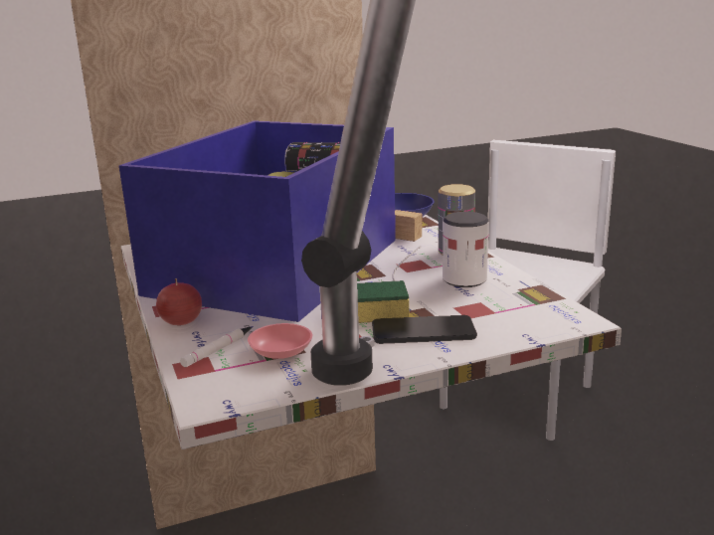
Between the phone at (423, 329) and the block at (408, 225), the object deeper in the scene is the block.
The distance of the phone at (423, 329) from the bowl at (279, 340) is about 0.20 meters.
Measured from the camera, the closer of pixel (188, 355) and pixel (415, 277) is pixel (188, 355).
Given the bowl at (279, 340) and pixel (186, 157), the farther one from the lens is pixel (186, 157).
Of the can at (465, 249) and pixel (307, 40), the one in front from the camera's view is the can at (465, 249).
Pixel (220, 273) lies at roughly 1.16 meters from the camera.
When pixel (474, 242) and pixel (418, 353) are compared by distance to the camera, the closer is pixel (418, 353).
